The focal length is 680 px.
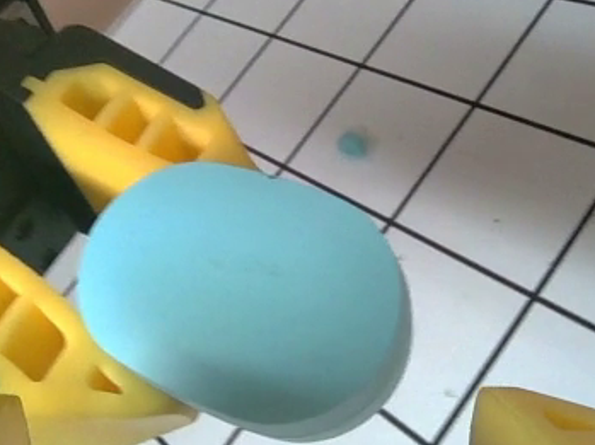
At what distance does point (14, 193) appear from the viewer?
169mm

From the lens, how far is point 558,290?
15.08 inches

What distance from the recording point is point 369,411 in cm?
10.8

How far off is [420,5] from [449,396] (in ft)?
0.98

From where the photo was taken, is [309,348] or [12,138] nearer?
[309,348]

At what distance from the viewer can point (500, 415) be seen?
0.287 feet

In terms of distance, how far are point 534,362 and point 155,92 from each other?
0.956 ft

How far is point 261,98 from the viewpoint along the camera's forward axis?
0.55m

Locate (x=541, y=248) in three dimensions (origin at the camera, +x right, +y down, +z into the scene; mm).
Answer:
(137, 14, 397)

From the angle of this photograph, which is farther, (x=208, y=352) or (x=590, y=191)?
(x=590, y=191)

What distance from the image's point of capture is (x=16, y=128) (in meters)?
0.15

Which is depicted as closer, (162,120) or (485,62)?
(162,120)

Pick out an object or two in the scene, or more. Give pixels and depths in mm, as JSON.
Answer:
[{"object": "charging case", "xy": [242, 290], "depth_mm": 105}]

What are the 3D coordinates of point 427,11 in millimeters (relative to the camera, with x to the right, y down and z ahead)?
(99, -163, 518)

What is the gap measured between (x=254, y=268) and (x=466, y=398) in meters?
0.30

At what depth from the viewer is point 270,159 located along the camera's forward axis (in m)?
0.51

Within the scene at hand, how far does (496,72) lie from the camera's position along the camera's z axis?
46.6 cm
